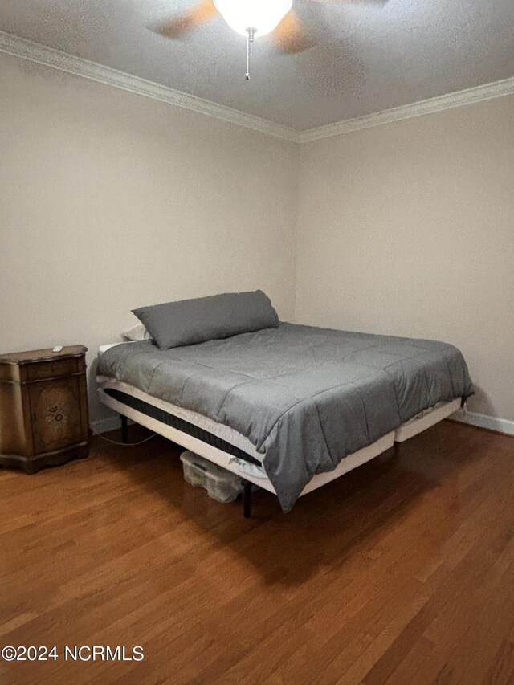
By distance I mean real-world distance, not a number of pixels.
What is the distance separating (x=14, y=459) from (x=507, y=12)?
11.7 feet

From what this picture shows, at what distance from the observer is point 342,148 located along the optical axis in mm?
3943

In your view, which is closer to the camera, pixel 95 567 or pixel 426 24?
pixel 95 567

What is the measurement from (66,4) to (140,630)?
2797 mm

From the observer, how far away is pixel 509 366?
316 cm

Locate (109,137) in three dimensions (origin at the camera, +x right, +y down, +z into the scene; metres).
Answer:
(-1.02, -1.42, 2.98)

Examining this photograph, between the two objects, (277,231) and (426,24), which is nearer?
(426,24)

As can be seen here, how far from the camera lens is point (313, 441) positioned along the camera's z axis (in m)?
1.81

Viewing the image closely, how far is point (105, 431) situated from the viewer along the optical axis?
3.22 meters

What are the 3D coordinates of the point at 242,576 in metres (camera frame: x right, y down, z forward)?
(-0.06, 0.96, 1.76)

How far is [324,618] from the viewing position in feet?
5.08

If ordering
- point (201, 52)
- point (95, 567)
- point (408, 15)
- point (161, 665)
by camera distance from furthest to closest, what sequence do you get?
point (201, 52) → point (408, 15) → point (95, 567) → point (161, 665)

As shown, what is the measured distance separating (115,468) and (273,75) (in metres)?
2.76

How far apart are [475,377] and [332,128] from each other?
2525mm

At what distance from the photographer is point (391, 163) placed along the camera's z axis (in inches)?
142

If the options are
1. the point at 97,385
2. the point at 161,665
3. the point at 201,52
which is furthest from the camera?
the point at 97,385

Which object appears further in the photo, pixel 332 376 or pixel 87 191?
pixel 87 191

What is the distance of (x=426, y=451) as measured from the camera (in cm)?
291

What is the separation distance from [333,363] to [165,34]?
6.77 ft

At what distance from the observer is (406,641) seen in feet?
4.79

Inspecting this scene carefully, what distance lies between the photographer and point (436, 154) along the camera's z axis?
3342 millimetres

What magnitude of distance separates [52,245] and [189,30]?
4.98 feet

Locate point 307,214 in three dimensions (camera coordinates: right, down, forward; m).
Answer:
(0.51, -1.29, 4.31)
